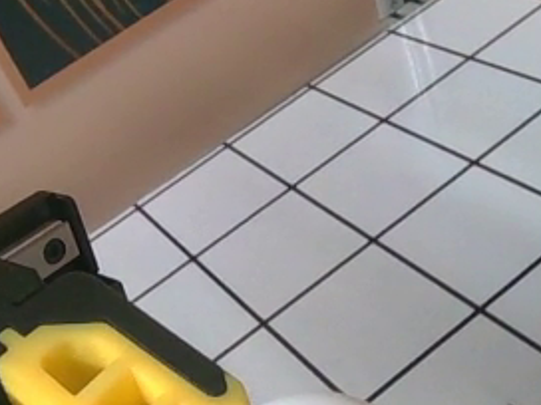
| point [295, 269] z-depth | 57 cm |
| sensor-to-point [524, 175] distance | 58 cm |
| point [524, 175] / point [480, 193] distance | 3 cm |
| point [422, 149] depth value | 63 cm |
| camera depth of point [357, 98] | 71 cm |
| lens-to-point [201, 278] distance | 60 cm |
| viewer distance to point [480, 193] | 58 cm |
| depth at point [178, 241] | 64 cm |
